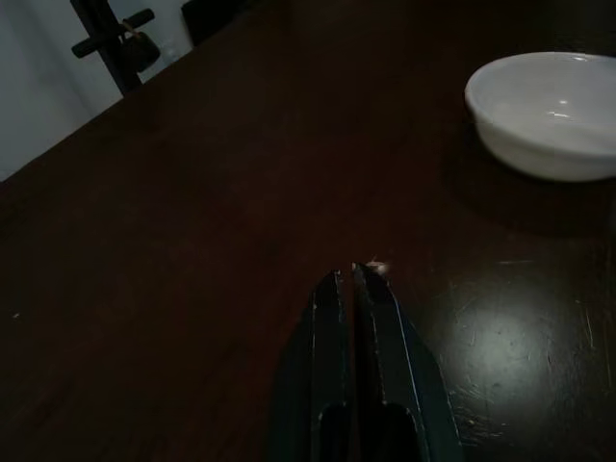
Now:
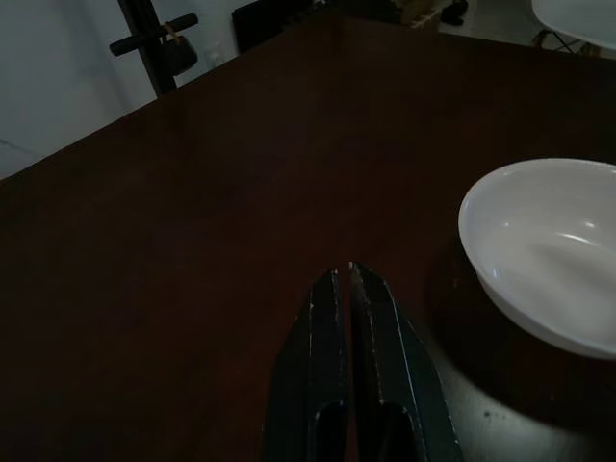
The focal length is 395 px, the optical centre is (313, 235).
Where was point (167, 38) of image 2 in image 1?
[127, 35]
